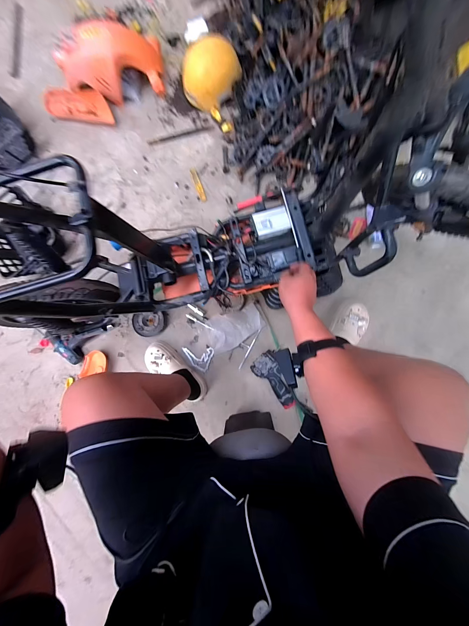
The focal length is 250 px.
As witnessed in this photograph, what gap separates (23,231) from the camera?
1.894ft

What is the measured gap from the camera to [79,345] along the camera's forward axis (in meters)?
1.069

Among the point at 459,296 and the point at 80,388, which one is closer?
the point at 80,388

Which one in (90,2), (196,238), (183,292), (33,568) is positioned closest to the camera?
(33,568)

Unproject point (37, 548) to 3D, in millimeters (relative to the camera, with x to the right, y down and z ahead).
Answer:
(-206, 246, 259)

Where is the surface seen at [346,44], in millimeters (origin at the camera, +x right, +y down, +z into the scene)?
(394, -945, 875)

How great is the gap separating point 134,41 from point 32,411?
5.219 ft

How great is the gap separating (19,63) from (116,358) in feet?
5.541

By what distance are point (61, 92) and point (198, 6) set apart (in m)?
0.806

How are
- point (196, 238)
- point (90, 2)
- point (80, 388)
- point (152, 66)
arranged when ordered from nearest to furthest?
point (80, 388) → point (196, 238) → point (152, 66) → point (90, 2)

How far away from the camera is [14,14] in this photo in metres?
1.385

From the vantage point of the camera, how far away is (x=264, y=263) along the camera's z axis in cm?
73.5

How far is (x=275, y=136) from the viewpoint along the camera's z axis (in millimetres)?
1005

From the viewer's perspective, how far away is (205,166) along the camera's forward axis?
110.4 centimetres

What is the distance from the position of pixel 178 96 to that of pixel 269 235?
979mm

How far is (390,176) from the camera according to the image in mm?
408

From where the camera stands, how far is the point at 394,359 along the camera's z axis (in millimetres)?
492

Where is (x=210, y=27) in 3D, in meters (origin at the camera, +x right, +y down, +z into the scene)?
(-0.111, -1.341, 1.168)

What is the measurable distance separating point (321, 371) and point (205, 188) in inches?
38.59

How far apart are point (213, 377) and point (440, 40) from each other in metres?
0.970

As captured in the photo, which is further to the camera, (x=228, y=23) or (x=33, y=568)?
(x=228, y=23)

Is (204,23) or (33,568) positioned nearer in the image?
(33,568)

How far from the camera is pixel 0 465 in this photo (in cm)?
21.0
